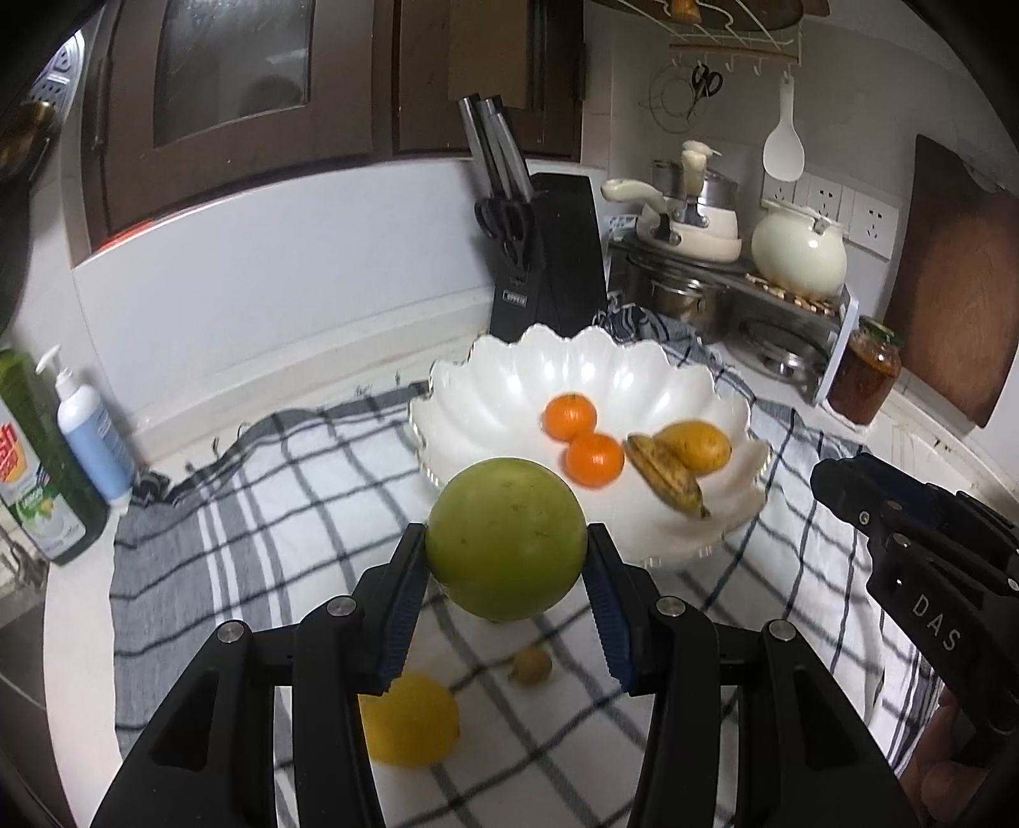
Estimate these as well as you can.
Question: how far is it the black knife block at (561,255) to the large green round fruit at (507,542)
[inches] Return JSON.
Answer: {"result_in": 16.8}

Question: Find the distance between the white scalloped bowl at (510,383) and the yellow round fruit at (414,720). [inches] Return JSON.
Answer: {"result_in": 12.1}

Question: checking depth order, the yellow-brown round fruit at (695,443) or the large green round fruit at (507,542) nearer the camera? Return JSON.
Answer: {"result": "large green round fruit"}

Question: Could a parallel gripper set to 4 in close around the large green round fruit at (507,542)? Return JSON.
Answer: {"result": true}

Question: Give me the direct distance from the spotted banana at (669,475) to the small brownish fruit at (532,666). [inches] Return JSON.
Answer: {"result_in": 7.0}

